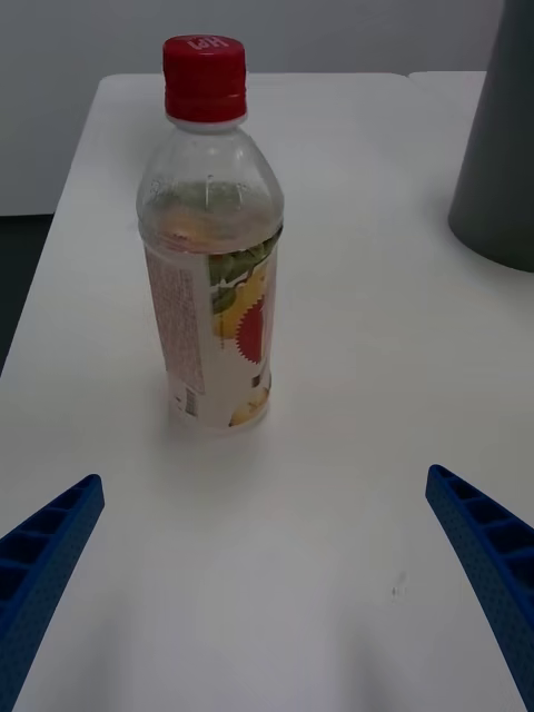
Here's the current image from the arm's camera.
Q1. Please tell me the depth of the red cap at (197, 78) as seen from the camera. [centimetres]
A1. ~15.1 cm

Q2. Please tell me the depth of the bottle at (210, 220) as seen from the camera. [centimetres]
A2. ~17.8 cm

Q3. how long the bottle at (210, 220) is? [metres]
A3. ~0.203 m

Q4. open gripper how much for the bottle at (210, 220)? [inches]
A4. ~2.4 in

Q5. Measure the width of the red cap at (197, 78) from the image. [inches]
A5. ~1.1 in

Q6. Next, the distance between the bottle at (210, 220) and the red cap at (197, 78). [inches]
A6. ~2.0 in

